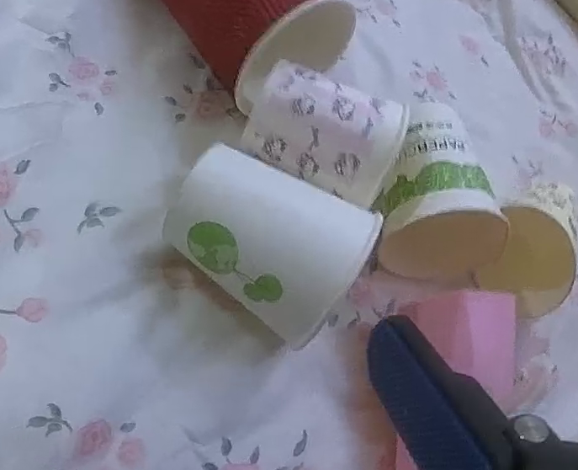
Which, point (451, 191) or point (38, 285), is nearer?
point (38, 285)

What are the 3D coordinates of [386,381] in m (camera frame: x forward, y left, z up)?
(0.113, -0.023, -0.033)

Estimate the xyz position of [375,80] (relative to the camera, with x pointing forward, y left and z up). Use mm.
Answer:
(344, -63, 103)

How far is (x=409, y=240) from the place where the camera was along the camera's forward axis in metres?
0.266

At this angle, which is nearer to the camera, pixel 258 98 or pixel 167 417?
pixel 167 417

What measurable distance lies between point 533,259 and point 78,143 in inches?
10.30

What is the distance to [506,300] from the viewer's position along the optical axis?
24.0 centimetres

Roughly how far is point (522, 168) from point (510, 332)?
0.180 metres

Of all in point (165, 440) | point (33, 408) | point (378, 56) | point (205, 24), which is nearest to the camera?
point (33, 408)

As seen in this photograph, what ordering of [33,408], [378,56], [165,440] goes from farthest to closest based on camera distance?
1. [378,56]
2. [165,440]
3. [33,408]

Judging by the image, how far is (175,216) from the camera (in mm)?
216

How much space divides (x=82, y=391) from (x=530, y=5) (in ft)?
1.673

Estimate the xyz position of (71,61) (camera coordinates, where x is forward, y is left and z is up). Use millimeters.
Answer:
(262, 120, 98)

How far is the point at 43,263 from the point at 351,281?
13.8 cm

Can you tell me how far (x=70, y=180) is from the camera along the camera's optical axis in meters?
0.241

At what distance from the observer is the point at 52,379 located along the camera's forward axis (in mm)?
198

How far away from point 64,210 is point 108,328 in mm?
63

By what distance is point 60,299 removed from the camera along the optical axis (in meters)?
0.216

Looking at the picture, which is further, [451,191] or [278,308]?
[451,191]

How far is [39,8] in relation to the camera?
0.262 m

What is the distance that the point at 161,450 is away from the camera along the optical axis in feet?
0.682

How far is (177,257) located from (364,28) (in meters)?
0.231

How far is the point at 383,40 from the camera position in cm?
36.6
